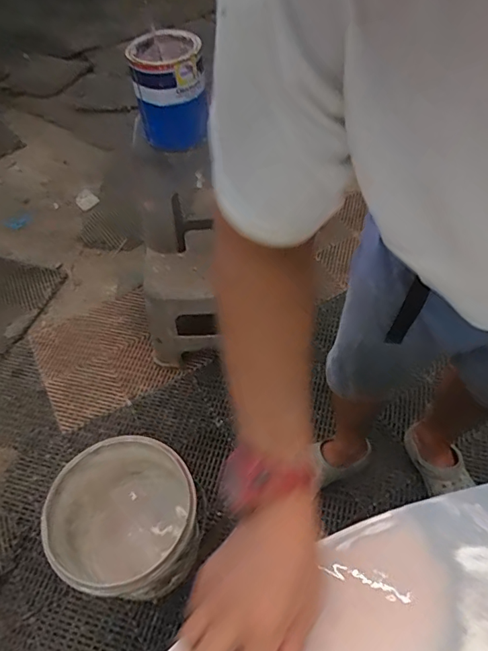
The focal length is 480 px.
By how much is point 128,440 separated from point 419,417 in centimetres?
79.1

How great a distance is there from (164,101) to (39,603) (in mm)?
1180

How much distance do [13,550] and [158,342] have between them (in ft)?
2.051

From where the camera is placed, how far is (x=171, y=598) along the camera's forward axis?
1.108 metres

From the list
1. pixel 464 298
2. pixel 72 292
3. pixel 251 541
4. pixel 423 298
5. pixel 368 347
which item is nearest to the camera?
pixel 464 298

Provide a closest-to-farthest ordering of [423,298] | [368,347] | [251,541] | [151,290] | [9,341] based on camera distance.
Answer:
[251,541] < [423,298] < [368,347] < [151,290] < [9,341]

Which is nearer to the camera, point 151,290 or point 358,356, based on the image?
point 358,356

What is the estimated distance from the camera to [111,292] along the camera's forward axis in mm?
1739

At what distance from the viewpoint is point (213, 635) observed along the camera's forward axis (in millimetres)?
363

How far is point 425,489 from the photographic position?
123.5cm

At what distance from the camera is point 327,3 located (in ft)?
0.690

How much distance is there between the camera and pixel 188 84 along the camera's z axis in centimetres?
103.5

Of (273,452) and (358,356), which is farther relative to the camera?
(358,356)

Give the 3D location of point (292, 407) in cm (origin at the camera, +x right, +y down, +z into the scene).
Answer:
(4.1, 7.0, 40.5)

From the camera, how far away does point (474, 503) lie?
49.1cm

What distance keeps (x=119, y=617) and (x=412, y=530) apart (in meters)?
0.888

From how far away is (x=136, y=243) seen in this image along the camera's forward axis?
72.93 inches

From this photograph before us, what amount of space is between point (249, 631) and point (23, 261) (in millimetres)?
1789

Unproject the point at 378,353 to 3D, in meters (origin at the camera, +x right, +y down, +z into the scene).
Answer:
(0.217, 0.045, 0.775)

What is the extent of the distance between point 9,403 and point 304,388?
128.6cm

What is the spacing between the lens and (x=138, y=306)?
165.2 cm

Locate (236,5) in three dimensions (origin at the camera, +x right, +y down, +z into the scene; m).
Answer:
(-0.004, -0.163, 0.244)
